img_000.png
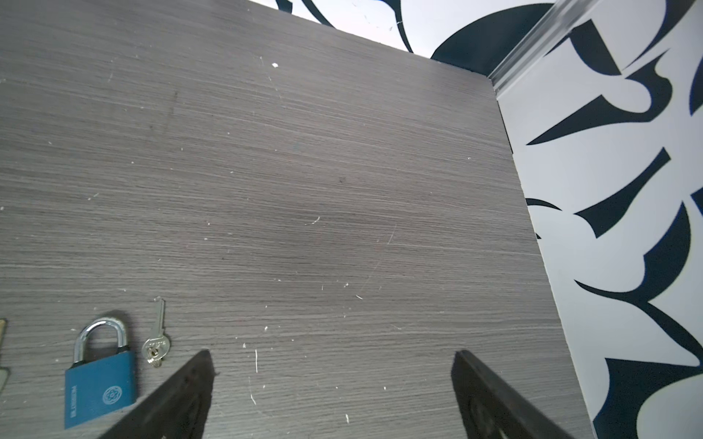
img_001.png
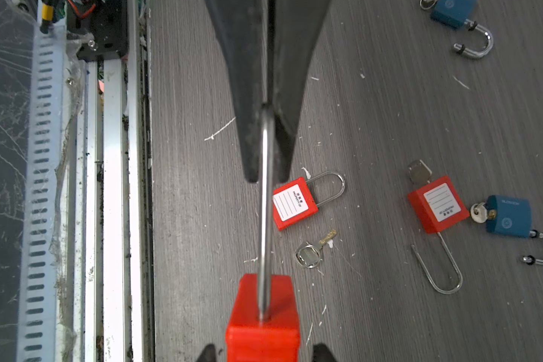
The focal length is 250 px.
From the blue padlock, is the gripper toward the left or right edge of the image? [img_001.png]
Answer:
left
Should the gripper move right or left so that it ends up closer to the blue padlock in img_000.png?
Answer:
left
